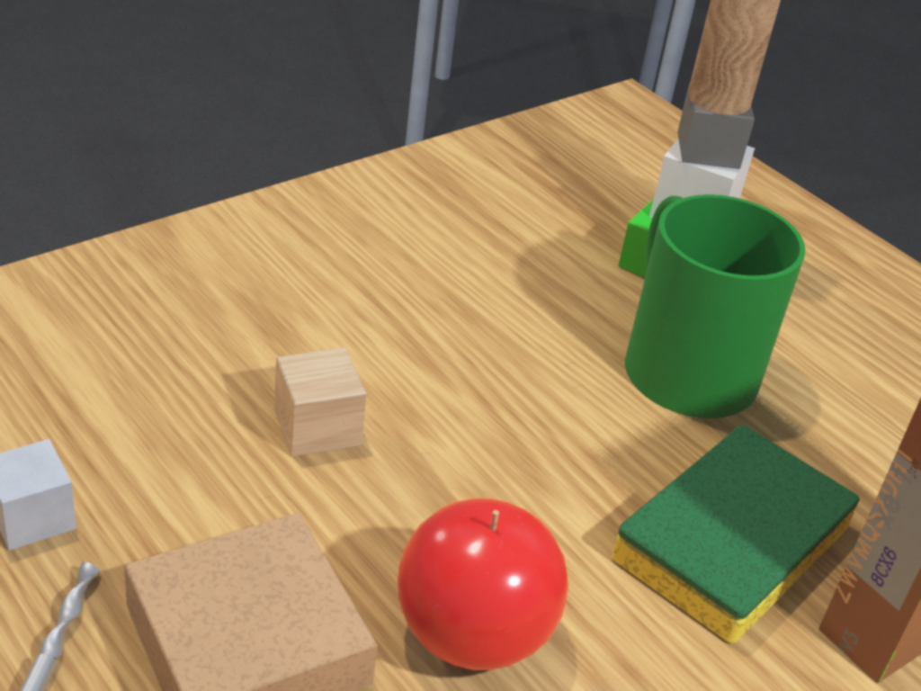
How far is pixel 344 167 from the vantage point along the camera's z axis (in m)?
0.915

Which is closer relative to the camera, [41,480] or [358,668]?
[358,668]

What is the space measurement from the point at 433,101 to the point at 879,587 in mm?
1950

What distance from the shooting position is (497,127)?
3.221 feet

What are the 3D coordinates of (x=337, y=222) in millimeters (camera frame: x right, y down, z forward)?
(-79, -79, 863)

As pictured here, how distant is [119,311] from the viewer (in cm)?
76.8

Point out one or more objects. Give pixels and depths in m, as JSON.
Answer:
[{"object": "mug", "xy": [708, 311], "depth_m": 0.709}, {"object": "block", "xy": [319, 401], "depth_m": 0.674}]

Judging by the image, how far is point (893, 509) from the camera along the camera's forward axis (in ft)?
1.903

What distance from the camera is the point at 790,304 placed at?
33.46 inches

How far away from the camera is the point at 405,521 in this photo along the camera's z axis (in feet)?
2.188

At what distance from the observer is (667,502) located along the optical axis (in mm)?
664

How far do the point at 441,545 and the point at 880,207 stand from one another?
1951 mm

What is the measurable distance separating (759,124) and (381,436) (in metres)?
1.971

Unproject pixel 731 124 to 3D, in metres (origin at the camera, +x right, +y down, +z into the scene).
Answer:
(0.161, -0.131, 0.793)

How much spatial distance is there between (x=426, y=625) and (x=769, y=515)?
19.6 cm

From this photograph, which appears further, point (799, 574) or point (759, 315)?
point (759, 315)

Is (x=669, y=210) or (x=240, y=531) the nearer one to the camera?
(x=240, y=531)

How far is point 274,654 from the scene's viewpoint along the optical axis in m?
0.561
